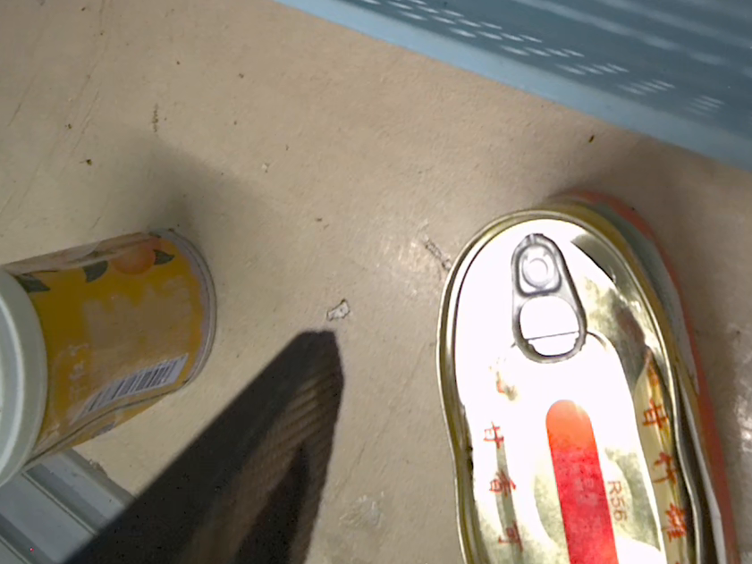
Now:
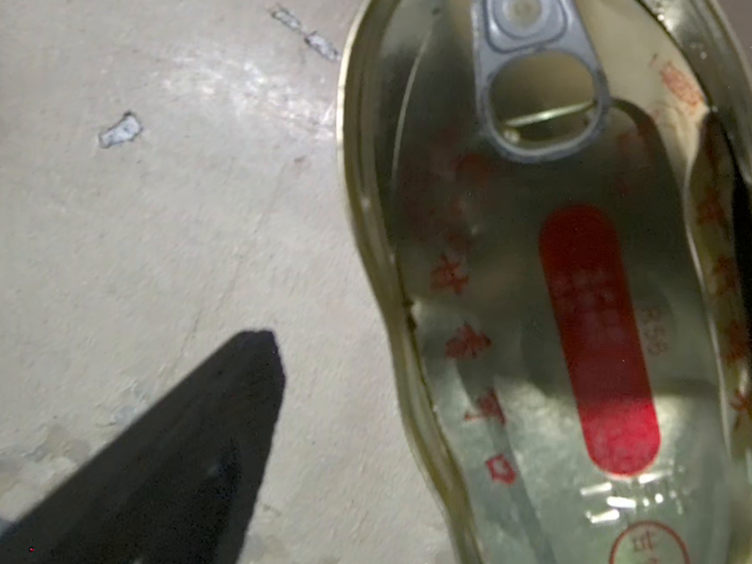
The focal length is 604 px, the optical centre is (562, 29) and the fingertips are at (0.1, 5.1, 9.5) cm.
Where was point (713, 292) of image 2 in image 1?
[655, 479]
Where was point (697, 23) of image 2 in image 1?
[641, 293]
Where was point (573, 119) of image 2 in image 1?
[566, 342]
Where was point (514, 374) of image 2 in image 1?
[529, 515]
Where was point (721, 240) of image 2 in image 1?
[662, 441]
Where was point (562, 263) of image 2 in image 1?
[560, 439]
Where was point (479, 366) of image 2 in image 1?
[508, 503]
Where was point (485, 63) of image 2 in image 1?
[516, 299]
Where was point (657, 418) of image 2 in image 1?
out of view
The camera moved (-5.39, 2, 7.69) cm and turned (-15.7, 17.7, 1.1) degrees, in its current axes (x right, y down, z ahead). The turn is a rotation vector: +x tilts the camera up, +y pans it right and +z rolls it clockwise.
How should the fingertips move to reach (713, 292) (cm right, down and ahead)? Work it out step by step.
Match in image 1: (655, 479)
Lens distortion: small
Without the rotation = (655, 479) rotated by (15.7, -17.7, -1.1) degrees = (472, 260)
Disparity in x = 472 - 713 = -241 px
Pixels from centre = 472 - 562 = -90 px
Depth = (focal length * move right - pixels from centre * move ahead) / disparity = (604 * (-5.39) - (-90) * 7.69) / (-241) = (-3255.56 - (-692.1)) / (-241) = -2563.46 / (-241) = 10.6 cm
Right of the camera ~ 2.7 cm
Down from the camera ~ 4.4 cm
From the fingertips = (right, down, depth) - fingertips = (2.7, 4.4, 10.6) - (0.1, 5.1, 9.5) = (2.6, -0.7, 1.1) cm
Between the fingers? maybe
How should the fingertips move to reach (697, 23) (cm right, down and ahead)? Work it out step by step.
Match in image 1: (641, 293)
Lens distortion: small
Without the rotation = (641, 293) rotated by (15.7, -17.7, -1.1) degrees = (456, 113)
Disparity in x = 456 - 697 = -241 px
Pixels from centre = 456 - 562 = -106 px
Depth = (focal length * move right - pixels from centre * move ahead) / disparity = (604 * (-5.39) - (-106) * 7.69) / (-241) = (-3255.56 - (-815.14)) / (-241) = -2440.42 / (-241) = 10.1 cm
Right of the camera = (x - centre x) * depth / focal length = (697 - 562) * 10.1 / 604 = 2.3 cm
Down from the camera = (y - centre y) * depth / focal length = (23 - 29) * 10.1 / 604 = -0.1 cm
From the fingertips = (right, down, depth) - fingertips = (2.3, -0.1, 10.1) - (0.1, 5.1, 9.5) = (2.2, -5.2, 0.6) cm
Between the fingers? no
